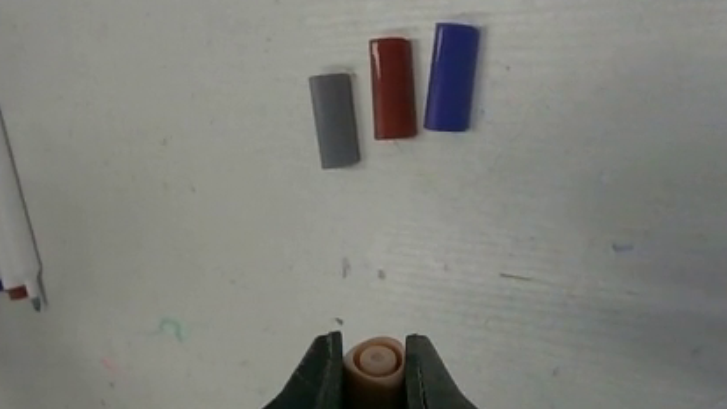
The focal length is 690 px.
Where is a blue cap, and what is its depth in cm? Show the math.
Location: (459, 39)
Edge pixels: (446, 129), (458, 25)
Size in pixels = √((458 − 446)² + (129 − 25)²) = 105 px
Physical size ≈ 2.9 cm
Depth = focal length × physical size / size in pixels = 690 × 2.9 / 105 = 19.1 cm
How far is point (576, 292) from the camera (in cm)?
19.2
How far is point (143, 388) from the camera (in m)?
0.323
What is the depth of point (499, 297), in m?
0.207
